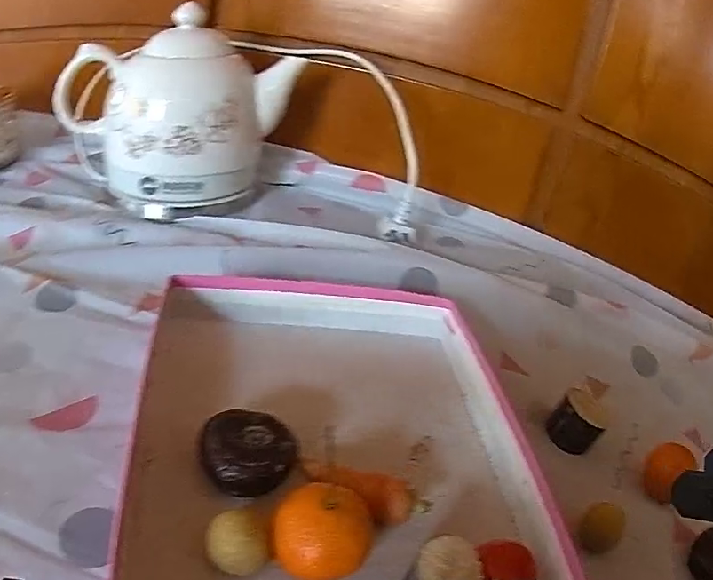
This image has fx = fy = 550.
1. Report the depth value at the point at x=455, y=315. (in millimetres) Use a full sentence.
The z-distance from the camera to the point at x=455, y=315 is 358 mm.
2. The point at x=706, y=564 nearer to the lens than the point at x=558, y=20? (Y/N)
Y
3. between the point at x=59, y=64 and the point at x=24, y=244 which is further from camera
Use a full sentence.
Of the point at x=59, y=64 and the point at x=24, y=244, the one sitting further away is the point at x=59, y=64.
